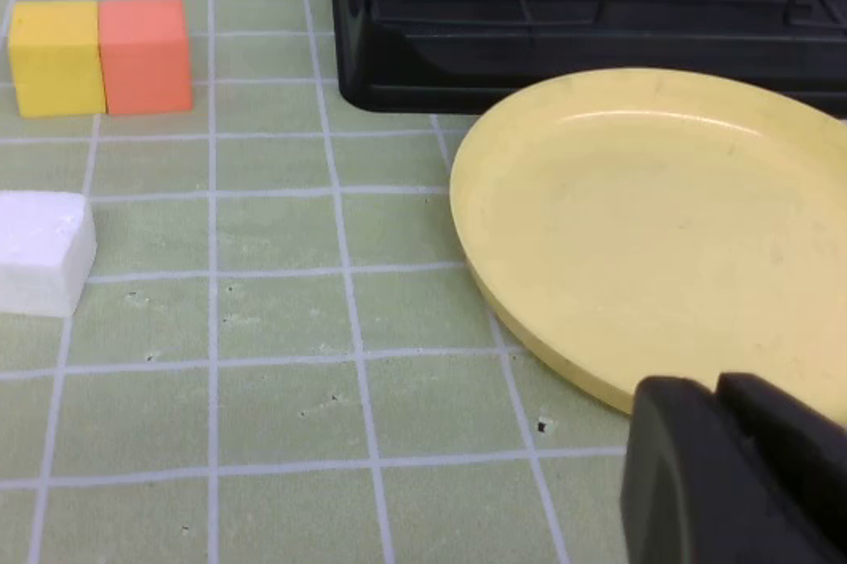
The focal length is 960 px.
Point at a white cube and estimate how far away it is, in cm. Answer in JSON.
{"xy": [31, 251], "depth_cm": 32.2}
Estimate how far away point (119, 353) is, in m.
0.323
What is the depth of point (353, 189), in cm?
39.0
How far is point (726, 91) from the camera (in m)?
0.419
